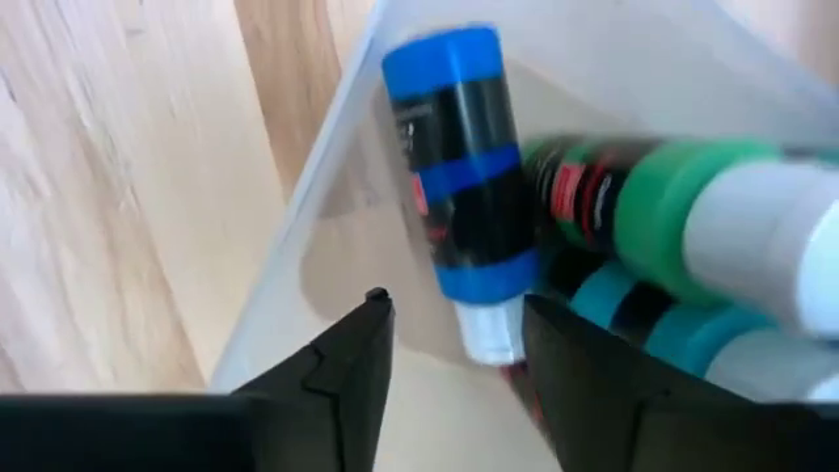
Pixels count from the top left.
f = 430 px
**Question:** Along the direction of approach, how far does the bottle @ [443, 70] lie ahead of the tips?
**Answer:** Close to 1.2 cm.

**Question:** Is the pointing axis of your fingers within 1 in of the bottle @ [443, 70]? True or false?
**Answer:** false

